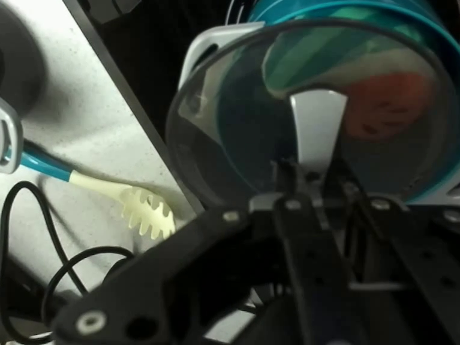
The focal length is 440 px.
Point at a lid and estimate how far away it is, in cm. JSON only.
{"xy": [355, 59], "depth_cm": 14.5}
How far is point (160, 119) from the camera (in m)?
0.317
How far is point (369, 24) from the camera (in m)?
0.140
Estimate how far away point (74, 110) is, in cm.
32.5
